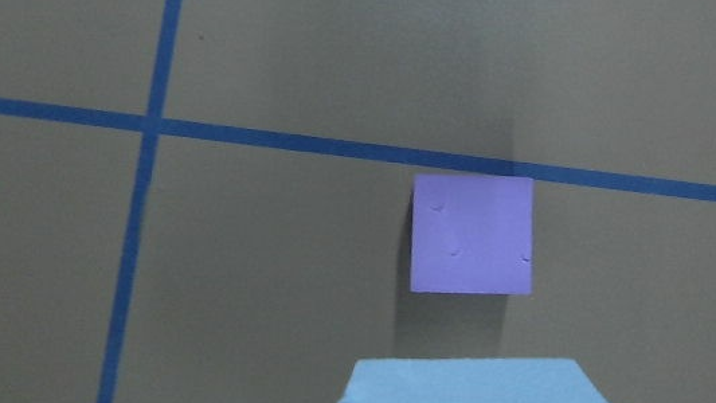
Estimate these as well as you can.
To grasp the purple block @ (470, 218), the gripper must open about 5.4 cm.
